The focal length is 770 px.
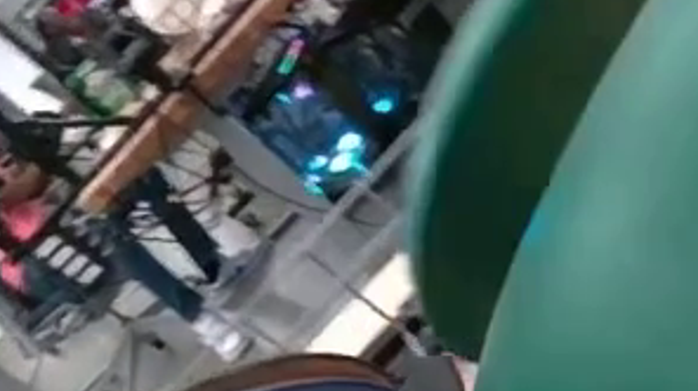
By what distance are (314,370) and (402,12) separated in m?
2.291

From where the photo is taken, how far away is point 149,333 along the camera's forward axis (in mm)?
3538

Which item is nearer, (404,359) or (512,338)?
(512,338)

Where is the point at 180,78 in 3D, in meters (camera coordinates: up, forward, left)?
(0.306, 2.097, 0.444)

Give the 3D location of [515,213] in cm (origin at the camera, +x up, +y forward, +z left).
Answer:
(-0.7, 28.1, -6.2)

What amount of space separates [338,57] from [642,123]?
8.956 ft

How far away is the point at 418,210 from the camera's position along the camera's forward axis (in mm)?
279

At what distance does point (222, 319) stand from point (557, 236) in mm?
3266

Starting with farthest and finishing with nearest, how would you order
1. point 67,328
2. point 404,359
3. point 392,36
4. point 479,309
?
point 67,328 → point 392,36 → point 404,359 → point 479,309

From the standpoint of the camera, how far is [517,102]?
25.8 centimetres

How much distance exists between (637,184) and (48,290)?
11.355 ft

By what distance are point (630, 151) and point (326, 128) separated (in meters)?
2.861

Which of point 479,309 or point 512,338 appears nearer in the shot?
point 512,338

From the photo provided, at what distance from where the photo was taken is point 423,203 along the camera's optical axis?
0.906 ft

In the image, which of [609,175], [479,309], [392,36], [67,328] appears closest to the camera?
[609,175]

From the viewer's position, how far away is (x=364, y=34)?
2645 mm

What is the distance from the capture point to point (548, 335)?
7.4 centimetres

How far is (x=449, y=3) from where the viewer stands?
2531mm

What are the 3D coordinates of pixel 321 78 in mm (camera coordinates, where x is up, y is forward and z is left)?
(421, 2846, 92)

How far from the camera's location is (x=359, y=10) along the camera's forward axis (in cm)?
264.9

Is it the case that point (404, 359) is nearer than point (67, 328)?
Yes

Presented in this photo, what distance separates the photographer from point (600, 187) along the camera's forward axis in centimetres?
7.1

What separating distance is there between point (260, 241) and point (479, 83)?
3.331 metres
